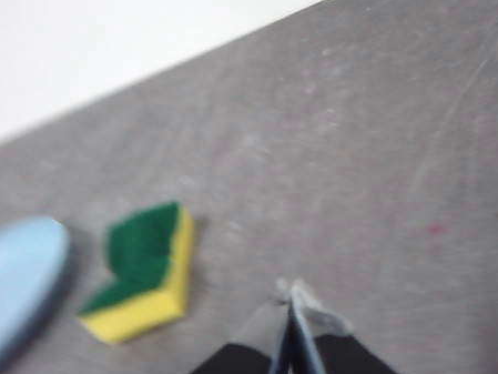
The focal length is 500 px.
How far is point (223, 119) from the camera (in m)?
0.552
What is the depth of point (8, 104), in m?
0.855
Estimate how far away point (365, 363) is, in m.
0.090
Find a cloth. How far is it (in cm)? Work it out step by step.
Location: (144, 272)
Edges: (121, 342), (171, 202)
Size in the image = sqrt((171 - 121)**2 + (342 - 202)**2) = 149 px
Real size ~ 11.0 cm
Distance = focal length * real size / size in the image = 500 * 11.0 / 149 = 36.9 cm
